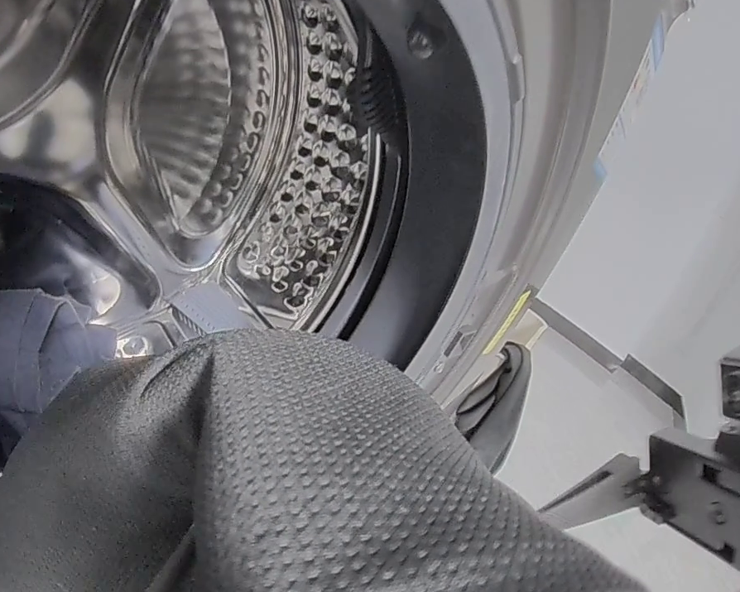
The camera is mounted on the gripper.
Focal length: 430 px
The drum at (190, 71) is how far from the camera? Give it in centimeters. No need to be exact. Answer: 34
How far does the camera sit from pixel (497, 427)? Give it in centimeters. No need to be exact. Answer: 66
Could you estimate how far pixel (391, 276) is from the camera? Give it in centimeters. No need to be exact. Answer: 25
